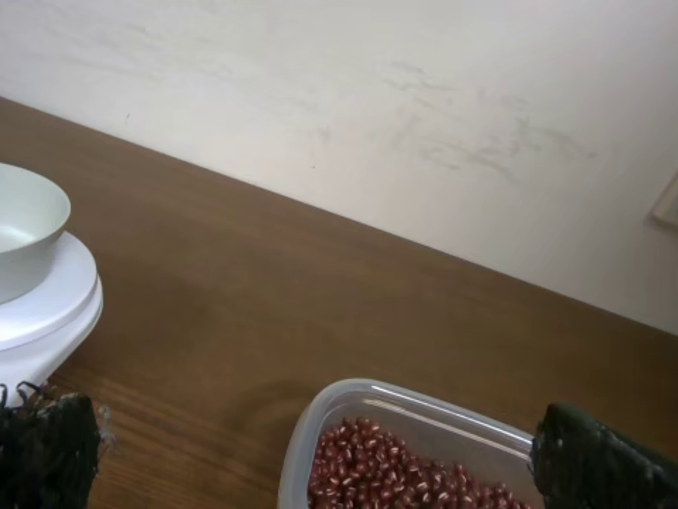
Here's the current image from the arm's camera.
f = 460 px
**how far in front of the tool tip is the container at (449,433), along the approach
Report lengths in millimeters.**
Around 121 mm forward.

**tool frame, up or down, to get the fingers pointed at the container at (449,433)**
It's down.

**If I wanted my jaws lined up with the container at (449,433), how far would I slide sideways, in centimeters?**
Maybe 7.1 cm right.

